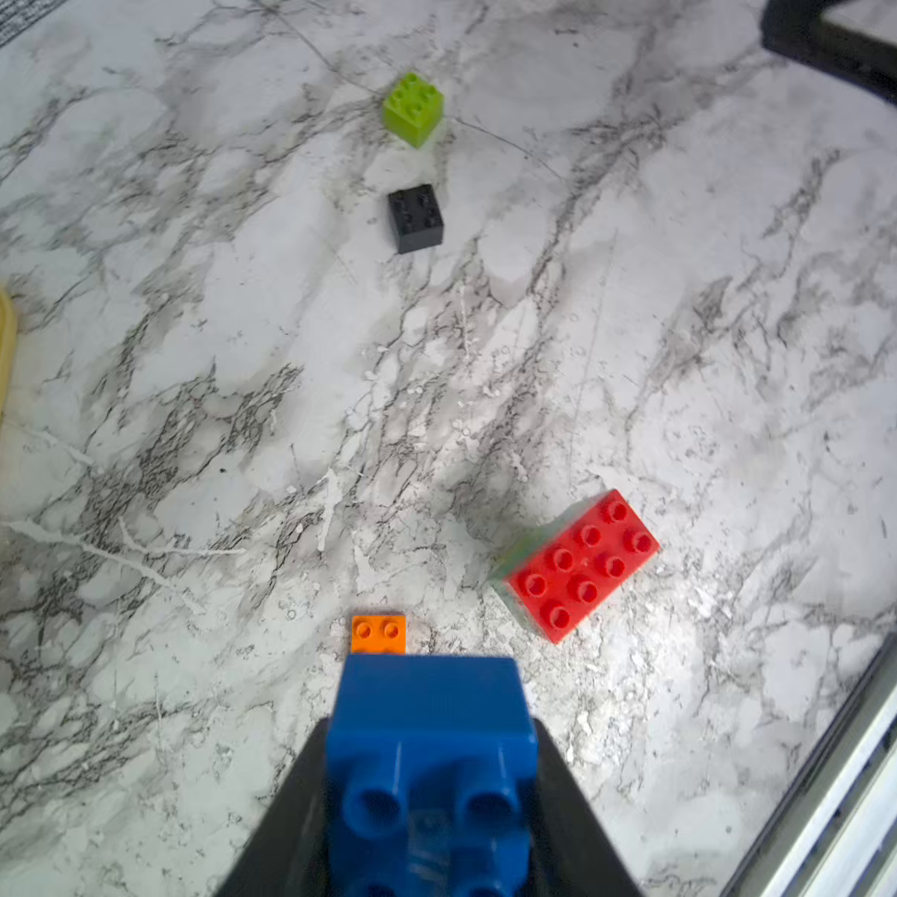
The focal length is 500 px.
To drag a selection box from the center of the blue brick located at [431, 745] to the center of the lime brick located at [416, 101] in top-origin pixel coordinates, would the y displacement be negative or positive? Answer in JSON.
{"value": "negative"}

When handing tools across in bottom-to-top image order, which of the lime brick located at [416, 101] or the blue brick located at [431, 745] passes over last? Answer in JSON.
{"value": "the lime brick"}

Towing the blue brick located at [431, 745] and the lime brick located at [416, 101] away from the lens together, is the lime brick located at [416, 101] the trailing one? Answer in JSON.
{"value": "no"}

